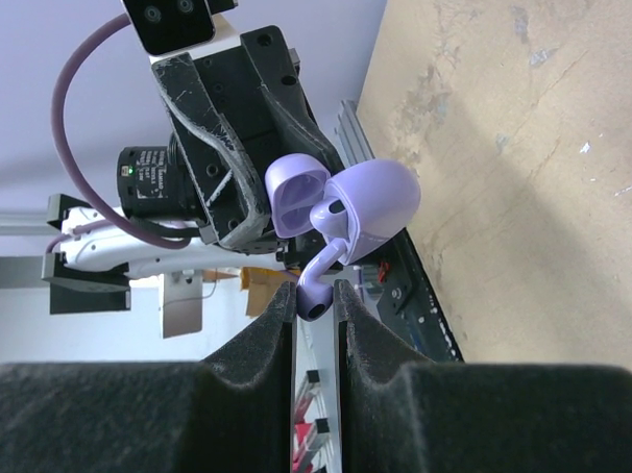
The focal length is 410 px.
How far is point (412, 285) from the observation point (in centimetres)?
49.0

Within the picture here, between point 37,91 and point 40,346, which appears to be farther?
point 40,346

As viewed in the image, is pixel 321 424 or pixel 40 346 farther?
pixel 40 346

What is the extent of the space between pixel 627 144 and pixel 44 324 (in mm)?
2800

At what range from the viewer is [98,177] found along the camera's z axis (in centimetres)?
76.4

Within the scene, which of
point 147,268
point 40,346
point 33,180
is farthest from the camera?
point 40,346

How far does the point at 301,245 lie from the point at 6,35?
465 millimetres

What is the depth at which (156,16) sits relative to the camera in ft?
0.720

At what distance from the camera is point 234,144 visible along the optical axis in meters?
0.158

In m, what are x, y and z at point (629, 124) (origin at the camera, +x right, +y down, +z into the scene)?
(0.189, -0.068, 0.243)

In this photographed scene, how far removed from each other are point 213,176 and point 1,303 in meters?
2.815

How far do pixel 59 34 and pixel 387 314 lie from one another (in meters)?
0.574

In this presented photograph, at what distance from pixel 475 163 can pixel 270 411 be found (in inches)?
14.76

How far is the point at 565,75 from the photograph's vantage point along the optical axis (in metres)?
0.286

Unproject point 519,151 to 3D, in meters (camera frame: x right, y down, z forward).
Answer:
(0.166, -0.069, 0.331)

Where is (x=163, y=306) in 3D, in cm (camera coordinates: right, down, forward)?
(-52.9, 24.4, 141.6)

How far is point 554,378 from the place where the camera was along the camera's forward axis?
0.034 meters

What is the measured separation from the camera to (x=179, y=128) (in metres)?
0.209

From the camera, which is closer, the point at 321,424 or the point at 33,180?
the point at 33,180

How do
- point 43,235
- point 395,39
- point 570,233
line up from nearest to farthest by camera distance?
point 570,233
point 395,39
point 43,235

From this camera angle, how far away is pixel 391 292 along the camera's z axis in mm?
540

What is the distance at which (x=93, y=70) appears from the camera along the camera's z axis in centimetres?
59.7

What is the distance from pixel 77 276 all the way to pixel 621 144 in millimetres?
500
